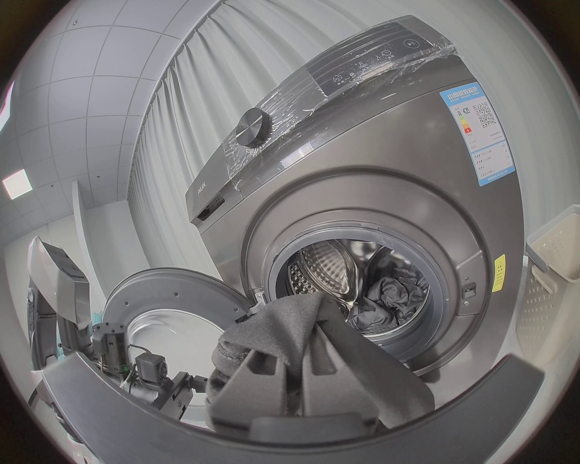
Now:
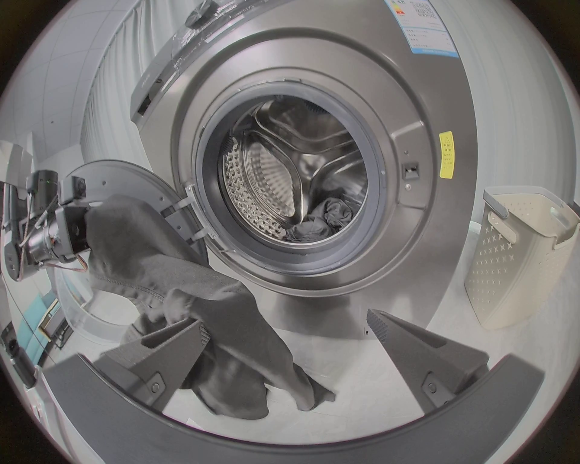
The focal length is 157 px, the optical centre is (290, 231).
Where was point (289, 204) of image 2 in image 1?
[344, 283]
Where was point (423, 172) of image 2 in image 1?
[479, 289]
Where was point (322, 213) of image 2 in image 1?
[378, 294]
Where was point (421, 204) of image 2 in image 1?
[476, 311]
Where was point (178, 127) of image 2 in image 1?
[247, 245]
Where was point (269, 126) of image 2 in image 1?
hidden
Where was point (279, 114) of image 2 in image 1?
hidden
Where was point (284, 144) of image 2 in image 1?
hidden
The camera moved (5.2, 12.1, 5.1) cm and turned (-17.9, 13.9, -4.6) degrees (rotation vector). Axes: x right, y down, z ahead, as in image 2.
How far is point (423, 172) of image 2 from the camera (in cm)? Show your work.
Match in image 1: (479, 289)
Lens distortion: too large to triangulate
Estimated depth ≈ 14.9 cm
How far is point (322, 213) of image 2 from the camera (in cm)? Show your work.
Match in image 1: (378, 294)
Lens distortion: too large to triangulate
Estimated depth ≈ 48.7 cm
